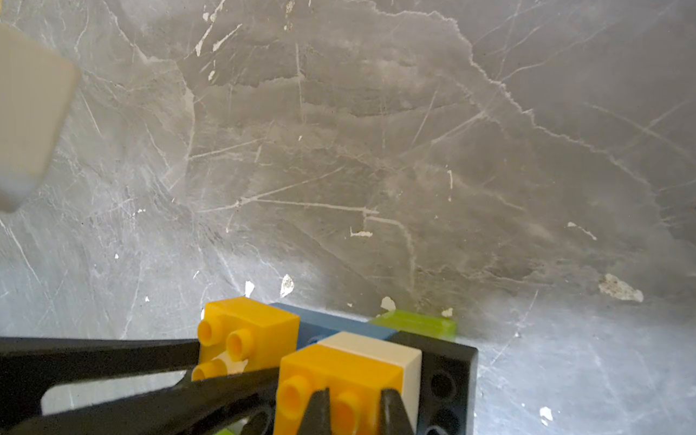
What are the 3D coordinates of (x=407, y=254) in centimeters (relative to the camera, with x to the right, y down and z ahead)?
(2.8, 1.6, 17.1)

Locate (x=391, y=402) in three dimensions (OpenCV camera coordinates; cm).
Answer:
(1.0, 4.1, 8.8)

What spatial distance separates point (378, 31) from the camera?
0.182 m

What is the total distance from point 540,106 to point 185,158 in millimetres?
205

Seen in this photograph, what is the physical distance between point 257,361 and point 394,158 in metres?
0.103

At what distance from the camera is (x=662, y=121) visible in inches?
5.21

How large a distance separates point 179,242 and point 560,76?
22.7cm

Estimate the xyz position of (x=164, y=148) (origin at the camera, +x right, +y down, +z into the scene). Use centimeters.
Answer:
(-12.4, -4.4, 24.4)

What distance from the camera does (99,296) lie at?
0.269 meters

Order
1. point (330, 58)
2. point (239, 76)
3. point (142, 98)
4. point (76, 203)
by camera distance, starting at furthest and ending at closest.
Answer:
point (76, 203) > point (142, 98) > point (239, 76) > point (330, 58)

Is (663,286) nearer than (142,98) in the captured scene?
Yes

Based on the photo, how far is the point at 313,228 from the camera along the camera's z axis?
0.193 m

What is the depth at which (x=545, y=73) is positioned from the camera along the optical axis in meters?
0.149

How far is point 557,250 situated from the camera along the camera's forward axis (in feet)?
0.477

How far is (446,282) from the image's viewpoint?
163mm

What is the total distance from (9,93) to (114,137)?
0.230m

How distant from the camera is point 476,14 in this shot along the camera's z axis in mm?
162

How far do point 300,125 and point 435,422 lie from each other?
0.146m

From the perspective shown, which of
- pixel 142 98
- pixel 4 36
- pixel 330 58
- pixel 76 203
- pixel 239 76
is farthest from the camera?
pixel 76 203

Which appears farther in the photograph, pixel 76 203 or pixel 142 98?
pixel 76 203

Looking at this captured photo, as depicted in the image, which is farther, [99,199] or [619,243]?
[99,199]

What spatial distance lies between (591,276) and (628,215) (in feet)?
0.083

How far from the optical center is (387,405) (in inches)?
3.39
